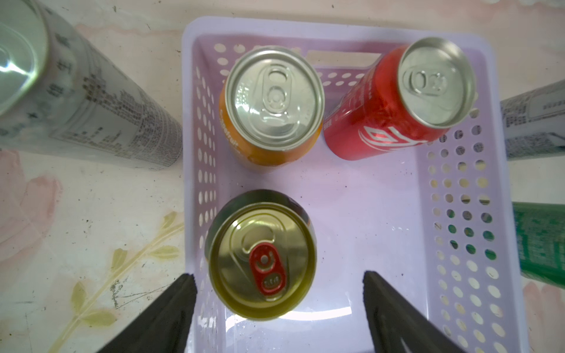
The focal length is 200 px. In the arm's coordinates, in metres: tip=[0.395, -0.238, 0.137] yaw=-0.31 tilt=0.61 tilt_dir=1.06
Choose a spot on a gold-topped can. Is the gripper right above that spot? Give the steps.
Gold-topped can: pixel (262, 254)
Going straight down, the gripper lands at: (277, 279)
Error right in the picture ≈ -0.007 m
Error up in the picture ≈ 0.011 m
Picture right, in the arm's axes = (cos(yaw), sin(yaw)) = (cos(-0.31), sin(-0.31)) = (0.952, -0.305)
Picture up, in the arm's axes = (-sin(yaw), cos(yaw)) = (0.305, 0.952)
Move = error right × picture right + error up × picture up = -0.007 × (0.952, -0.305) + 0.011 × (0.305, 0.952) = (-0.003, 0.013) m
Goal = tip + move = (0.395, -0.238) + (-0.003, 0.013) = (0.392, -0.225) m
Distance to move = √((-0.003)² + 0.013²) = 0.013 m
Lined up (within 0.02 m)? 0.013 < 0.02, so yes
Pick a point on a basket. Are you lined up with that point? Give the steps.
Basket: pixel (458, 183)
Going straight down, the gripper lands at: (277, 279)
Error right in the picture ≈ 0.191 m
Error up in the picture ≈ 0.051 m
Picture right, in the arm's axes = (cos(yaw), sin(yaw)) = (cos(-0.31), sin(-0.31)) = (0.952, -0.305)
Picture up, in the arm's axes = (-sin(yaw), cos(yaw)) = (0.305, 0.952)
Move = error right × picture right + error up × picture up = 0.191 × (0.952, -0.305) + 0.051 × (0.305, 0.952) = (0.197, -0.010) m
Goal = tip + move = (0.395, -0.238) + (0.197, -0.010) = (0.592, -0.248) m
Distance to move = √(0.197² + (-0.010)²) = 0.197 m
Lined up (within 0.02 m)? 0.197 ≥ 0.02, so no
